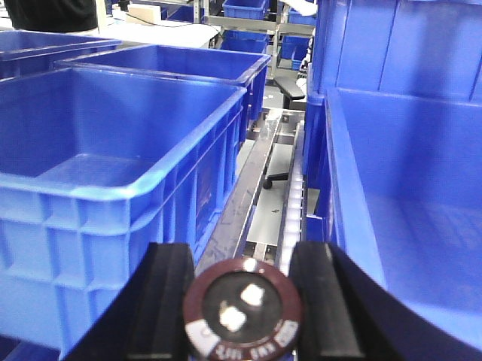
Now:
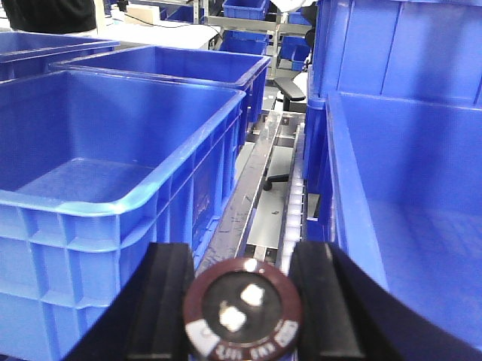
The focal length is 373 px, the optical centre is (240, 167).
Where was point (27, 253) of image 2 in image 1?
[41, 236]
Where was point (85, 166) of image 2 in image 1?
[90, 162]
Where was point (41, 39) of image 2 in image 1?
[43, 38]
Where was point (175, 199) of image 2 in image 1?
[180, 189]
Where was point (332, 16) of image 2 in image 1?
[331, 14]
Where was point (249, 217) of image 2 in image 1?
[249, 214]
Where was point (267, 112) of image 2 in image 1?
[267, 110]
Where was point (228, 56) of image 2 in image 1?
[229, 54]
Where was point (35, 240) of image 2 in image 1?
[49, 224]
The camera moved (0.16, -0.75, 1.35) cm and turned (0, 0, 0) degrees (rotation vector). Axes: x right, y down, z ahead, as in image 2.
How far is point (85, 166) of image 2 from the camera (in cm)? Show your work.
Match in image 1: (90, 162)
Lens distortion: small
Without the rotation = (90, 162) rotated by (0, 0, 0) degrees = (90, 162)
Parallax in x = 90 − 85 = 5 px, too small to triangulate
Depth by eye ≈ 64.8 cm
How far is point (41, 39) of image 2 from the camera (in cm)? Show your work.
Match in image 1: (43, 38)
Lens distortion: small
Without the rotation = (43, 38) rotated by (0, 0, 0) degrees = (43, 38)
Parallax in x = 43 − 41 = 2 px, too small to triangulate
Depth by eye ≈ 102.3 cm
